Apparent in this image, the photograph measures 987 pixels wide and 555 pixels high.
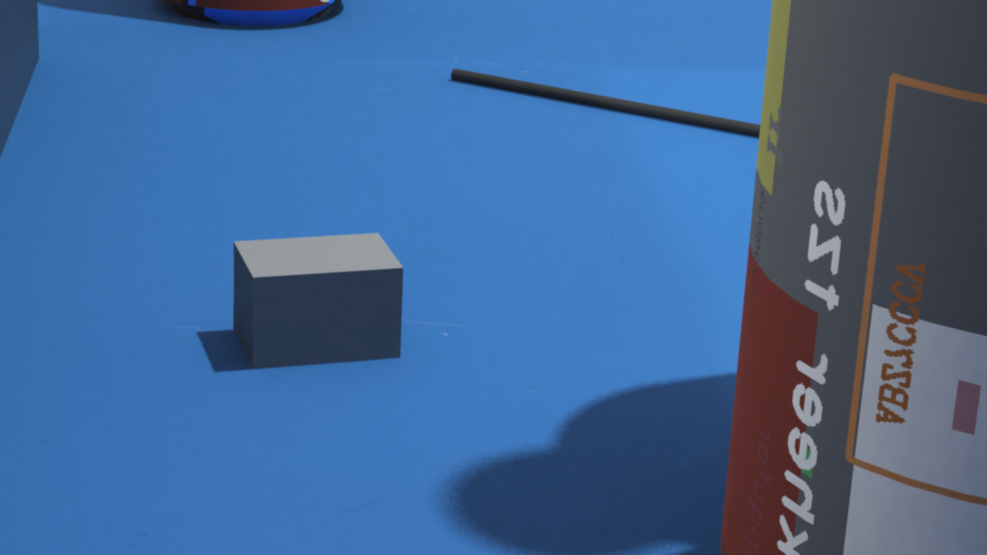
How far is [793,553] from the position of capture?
28.9 centimetres

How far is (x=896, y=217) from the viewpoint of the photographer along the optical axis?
263mm

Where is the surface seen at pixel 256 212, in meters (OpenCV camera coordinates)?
(-0.052, -0.014, 0.476)

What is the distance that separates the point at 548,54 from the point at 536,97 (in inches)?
1.74

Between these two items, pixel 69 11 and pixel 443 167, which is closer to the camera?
pixel 443 167

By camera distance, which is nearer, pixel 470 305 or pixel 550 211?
pixel 470 305

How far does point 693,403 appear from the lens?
39.1 cm

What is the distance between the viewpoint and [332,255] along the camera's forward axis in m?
0.402

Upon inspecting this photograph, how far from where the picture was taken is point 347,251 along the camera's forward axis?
1.326ft

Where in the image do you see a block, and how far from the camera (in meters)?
(317, 300), 0.395 meters

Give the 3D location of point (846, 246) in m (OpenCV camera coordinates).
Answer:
(0.044, -0.004, 0.270)

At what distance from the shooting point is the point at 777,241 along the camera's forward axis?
0.933 feet

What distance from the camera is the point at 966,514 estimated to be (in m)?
0.269

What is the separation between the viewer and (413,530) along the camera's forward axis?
1.116ft

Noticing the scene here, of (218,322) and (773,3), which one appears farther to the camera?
(218,322)

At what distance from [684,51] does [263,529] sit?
317 millimetres

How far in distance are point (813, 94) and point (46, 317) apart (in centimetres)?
19.3

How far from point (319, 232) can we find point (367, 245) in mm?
60
